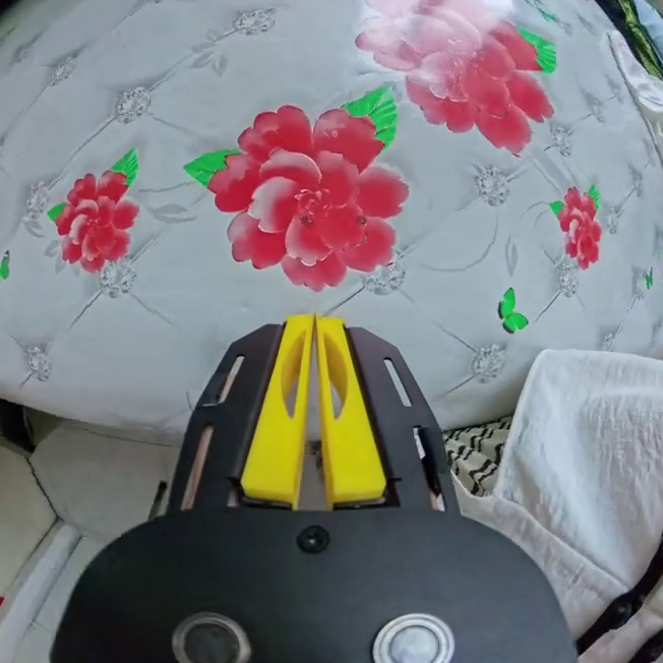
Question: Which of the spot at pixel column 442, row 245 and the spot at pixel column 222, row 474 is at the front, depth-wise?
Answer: The spot at pixel column 222, row 474

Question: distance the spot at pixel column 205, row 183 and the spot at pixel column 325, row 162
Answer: About 9.2 cm

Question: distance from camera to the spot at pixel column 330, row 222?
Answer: About 20.0 cm

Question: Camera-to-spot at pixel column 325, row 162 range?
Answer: About 19.0 cm

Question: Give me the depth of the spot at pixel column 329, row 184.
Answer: About 19.5 cm

